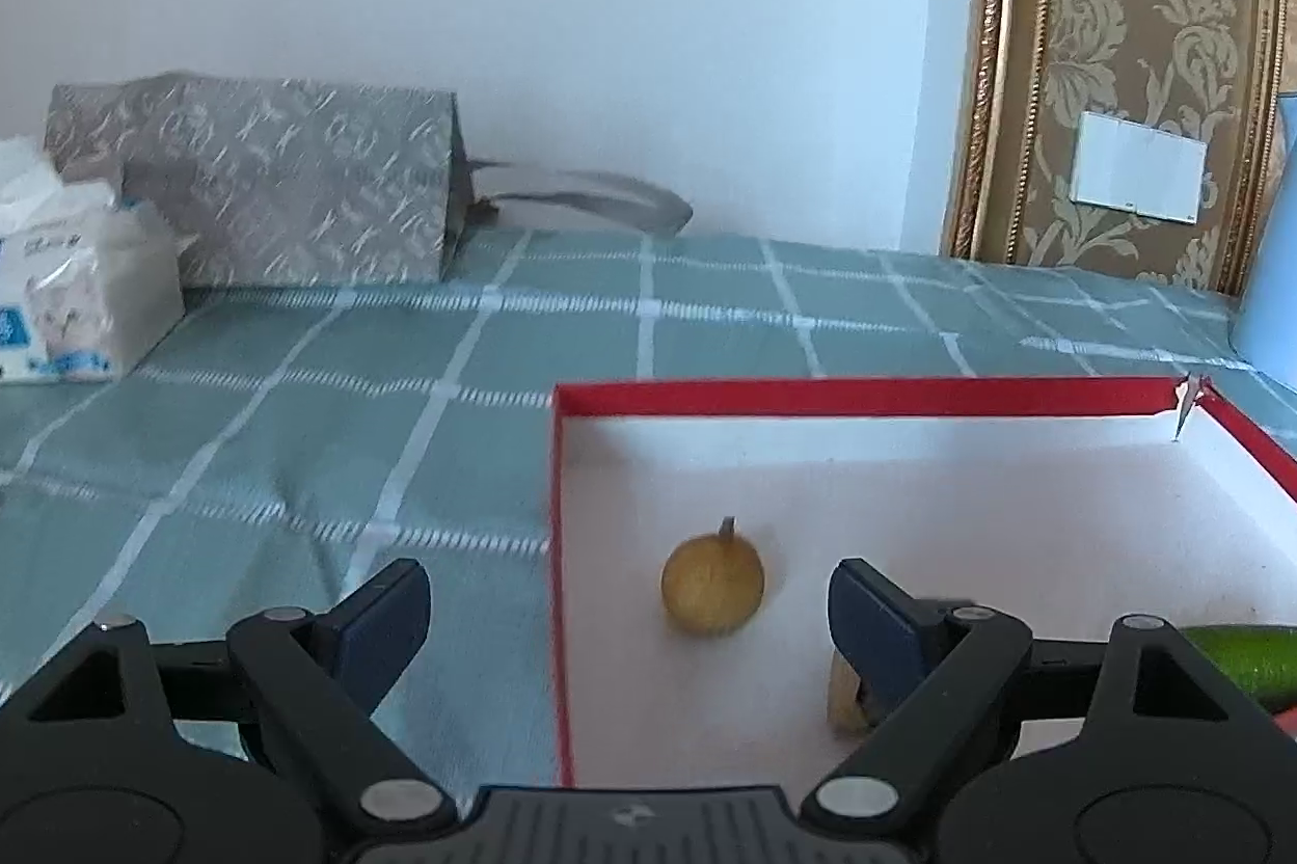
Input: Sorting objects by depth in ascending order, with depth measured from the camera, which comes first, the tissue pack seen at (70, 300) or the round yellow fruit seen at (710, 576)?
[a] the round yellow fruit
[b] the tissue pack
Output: a
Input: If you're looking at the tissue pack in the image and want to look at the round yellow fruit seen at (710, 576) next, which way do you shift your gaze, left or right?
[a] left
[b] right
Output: b
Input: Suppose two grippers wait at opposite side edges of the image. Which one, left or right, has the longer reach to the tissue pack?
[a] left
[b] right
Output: b
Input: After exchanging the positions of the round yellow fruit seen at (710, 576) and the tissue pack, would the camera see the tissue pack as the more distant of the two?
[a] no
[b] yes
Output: a
